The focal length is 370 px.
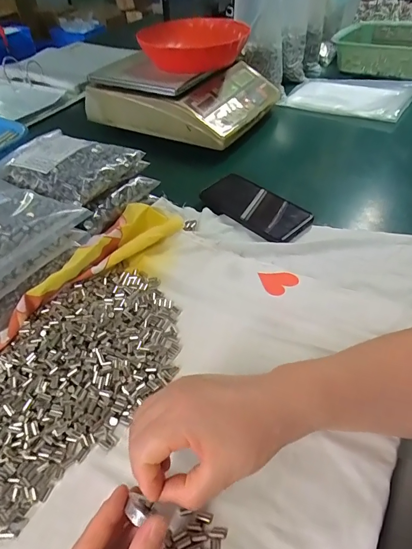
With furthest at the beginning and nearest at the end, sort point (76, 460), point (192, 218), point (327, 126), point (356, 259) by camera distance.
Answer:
point (327, 126) → point (192, 218) → point (356, 259) → point (76, 460)

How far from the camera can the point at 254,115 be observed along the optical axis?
72.4 cm

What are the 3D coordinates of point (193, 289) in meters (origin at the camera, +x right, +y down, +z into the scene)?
(-0.015, 0.018, 0.441)

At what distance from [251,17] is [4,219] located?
2.428 ft

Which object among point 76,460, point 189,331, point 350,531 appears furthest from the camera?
point 189,331

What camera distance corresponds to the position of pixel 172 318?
0.415 metres

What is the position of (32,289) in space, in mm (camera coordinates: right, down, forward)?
(-186, 16, 402)

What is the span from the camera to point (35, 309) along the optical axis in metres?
0.405

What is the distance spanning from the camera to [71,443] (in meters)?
0.319

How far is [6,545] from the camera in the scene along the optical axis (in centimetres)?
27.4

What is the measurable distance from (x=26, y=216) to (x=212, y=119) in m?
0.390

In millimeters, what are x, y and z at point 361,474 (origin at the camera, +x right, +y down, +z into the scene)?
(121, 156, 292)

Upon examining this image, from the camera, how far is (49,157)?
48.2 cm

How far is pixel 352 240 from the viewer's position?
1.586 ft

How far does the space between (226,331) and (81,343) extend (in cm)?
14.9

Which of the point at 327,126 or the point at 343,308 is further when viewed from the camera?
the point at 327,126

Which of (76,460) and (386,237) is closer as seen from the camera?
(76,460)

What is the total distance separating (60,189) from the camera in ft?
1.479

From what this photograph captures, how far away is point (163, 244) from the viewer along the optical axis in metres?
0.491

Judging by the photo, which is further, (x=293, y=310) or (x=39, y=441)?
(x=293, y=310)

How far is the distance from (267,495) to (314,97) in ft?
2.597

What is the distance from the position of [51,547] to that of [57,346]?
0.533 ft

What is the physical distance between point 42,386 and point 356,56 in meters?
0.956
